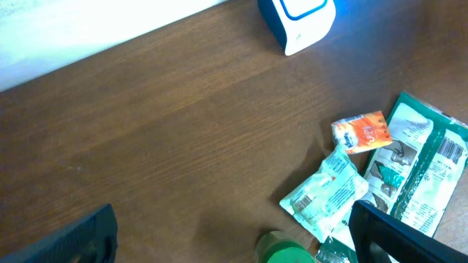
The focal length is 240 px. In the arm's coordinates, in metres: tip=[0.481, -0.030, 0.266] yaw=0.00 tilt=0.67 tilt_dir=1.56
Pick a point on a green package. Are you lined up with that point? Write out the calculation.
Green package: pixel (414, 168)
Going straight down, the gripper lands at: (232, 192)
Gap right in the image ~ 0.282 m
Gap up in the image ~ 0.037 m
Image right, in the arm's axes = (cos(yaw), sin(yaw)) = (cos(0.00), sin(0.00)) = (1.000, 0.000)
Image up, in the arm's axes = (-sin(yaw), cos(yaw)) = (0.000, 1.000)
Move = gap right * image right + gap up * image up = 0.282 * (1.000, 0.000) + 0.037 * (0.000, 1.000) = (0.282, 0.037) m
Goal = tip + move = (0.481, -0.030) + (0.282, 0.037) = (0.763, 0.007) m
Distance to move = sqrt(0.282**2 + 0.037**2) = 0.284 m
Lined up (within 0.02 m)? 0.284 >= 0.02, so no
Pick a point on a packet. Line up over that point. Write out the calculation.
Packet: pixel (319, 201)
Going straight down, the gripper lands at: (232, 192)
Gap right in the image ~ 0.124 m
Gap up in the image ~ -0.012 m
Image right, in the arm's axes = (cos(yaw), sin(yaw)) = (cos(0.00), sin(0.00)) = (1.000, 0.000)
Image up, in the arm's axes = (-sin(yaw), cos(yaw)) = (0.000, 1.000)
Move = gap right * image right + gap up * image up = 0.124 * (1.000, 0.000) + (-0.012) * (0.000, 1.000) = (0.124, -0.012) m
Goal = tip + move = (0.481, -0.030) + (0.124, -0.012) = (0.605, -0.042) m
Distance to move = sqrt(0.124**2 + (-0.012)**2) = 0.125 m
Lined up to begin with (within 0.02 m)? 0.125 >= 0.02, so no
